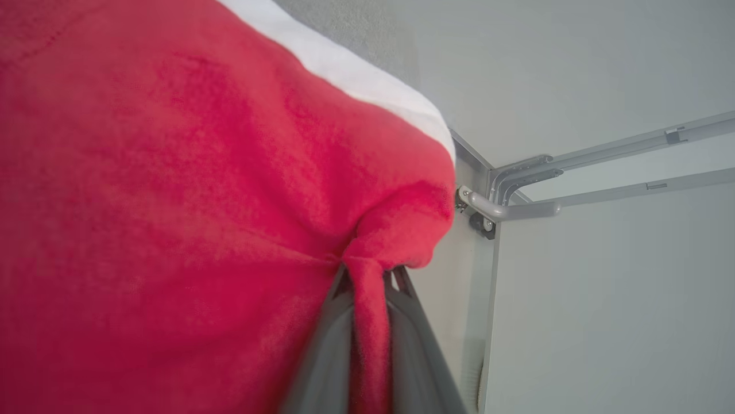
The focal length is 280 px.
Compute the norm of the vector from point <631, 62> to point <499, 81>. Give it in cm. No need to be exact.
About 22 cm.
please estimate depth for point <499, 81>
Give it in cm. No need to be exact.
About 58 cm.
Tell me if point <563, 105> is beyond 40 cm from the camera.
Yes.
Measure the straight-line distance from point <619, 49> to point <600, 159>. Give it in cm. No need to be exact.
About 29 cm.
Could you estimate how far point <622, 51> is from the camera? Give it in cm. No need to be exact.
About 46 cm.
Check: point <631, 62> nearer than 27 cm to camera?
No.
